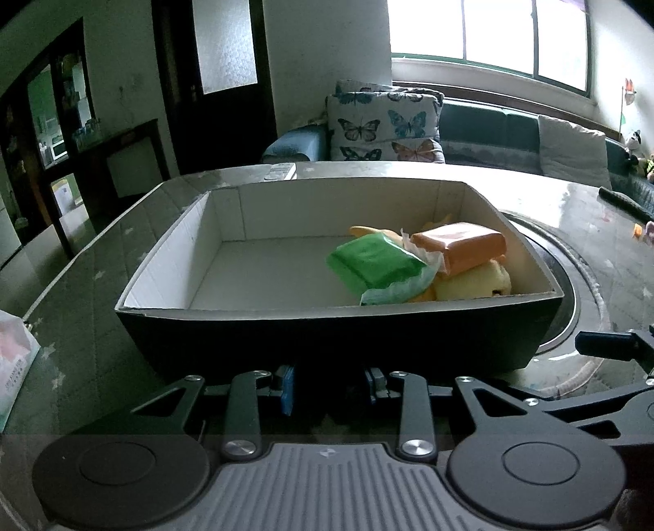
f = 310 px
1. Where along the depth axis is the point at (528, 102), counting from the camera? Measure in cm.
162.4 cm
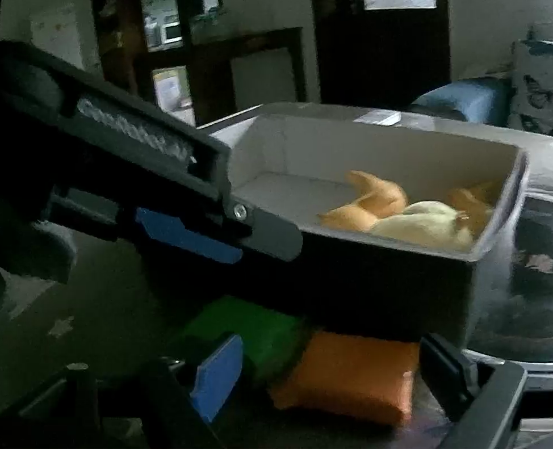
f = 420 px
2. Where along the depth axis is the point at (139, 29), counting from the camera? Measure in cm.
395.8 cm
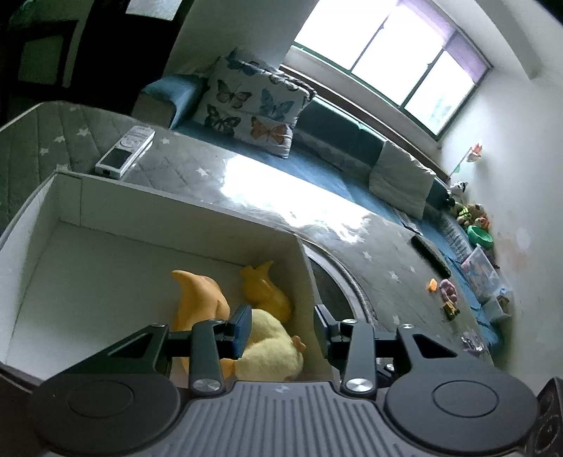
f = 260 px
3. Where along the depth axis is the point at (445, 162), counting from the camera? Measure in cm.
243.0 cm
